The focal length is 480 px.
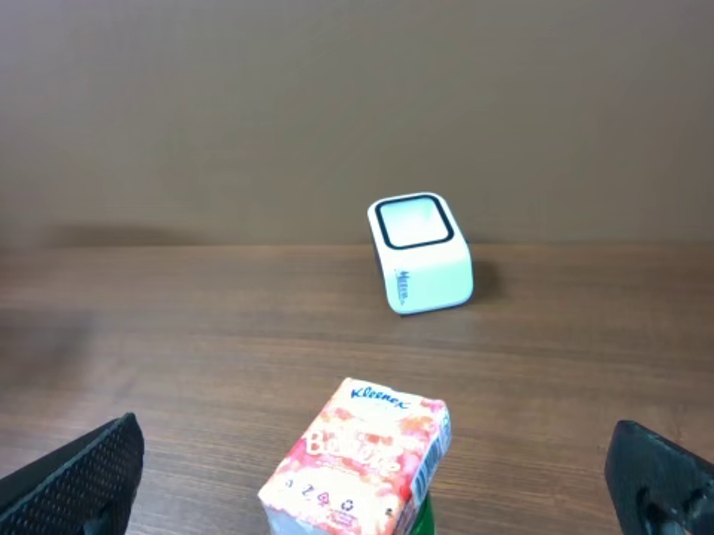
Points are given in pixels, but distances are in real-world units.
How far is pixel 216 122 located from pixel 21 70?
1.038 ft

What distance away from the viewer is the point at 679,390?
1.120 feet

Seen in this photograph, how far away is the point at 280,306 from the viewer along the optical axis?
0.543m

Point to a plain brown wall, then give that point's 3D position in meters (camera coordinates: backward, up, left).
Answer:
(348, 89), at (-0.582, 0.215, 0.009)

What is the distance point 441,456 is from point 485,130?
44.1 cm

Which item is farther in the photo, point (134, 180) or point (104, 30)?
point (134, 180)

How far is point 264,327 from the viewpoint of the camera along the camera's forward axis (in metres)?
0.507

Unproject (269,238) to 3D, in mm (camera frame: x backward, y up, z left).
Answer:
(-720, 43, 128)

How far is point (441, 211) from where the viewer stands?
0.518m

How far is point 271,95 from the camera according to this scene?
615 mm

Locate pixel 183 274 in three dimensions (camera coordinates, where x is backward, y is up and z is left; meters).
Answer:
(-0.666, -0.009, 0.236)

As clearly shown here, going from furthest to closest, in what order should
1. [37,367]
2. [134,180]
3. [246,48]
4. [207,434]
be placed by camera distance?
1. [134,180]
2. [246,48]
3. [37,367]
4. [207,434]

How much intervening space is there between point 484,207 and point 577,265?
5.27 inches

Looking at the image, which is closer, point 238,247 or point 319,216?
point 319,216

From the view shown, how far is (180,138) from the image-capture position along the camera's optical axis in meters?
0.686

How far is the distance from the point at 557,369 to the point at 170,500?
300 millimetres

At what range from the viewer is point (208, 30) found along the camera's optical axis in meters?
0.600

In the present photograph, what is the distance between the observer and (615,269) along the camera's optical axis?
0.513 meters
